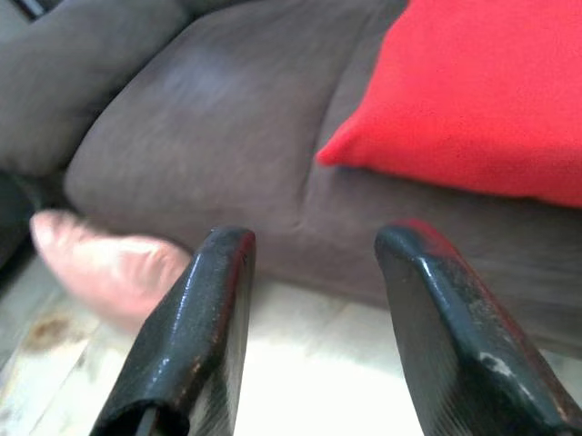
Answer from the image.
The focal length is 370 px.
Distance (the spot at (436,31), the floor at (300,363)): 63.8 cm.
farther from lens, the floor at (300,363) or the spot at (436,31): The floor at (300,363).
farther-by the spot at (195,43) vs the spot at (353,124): 40.7 cm.
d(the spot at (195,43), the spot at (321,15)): 28.5 cm.
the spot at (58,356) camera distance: 100.5 cm.
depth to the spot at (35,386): 97.4 cm.
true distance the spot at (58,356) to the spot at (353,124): 107.4 cm.
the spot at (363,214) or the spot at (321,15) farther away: The spot at (321,15).
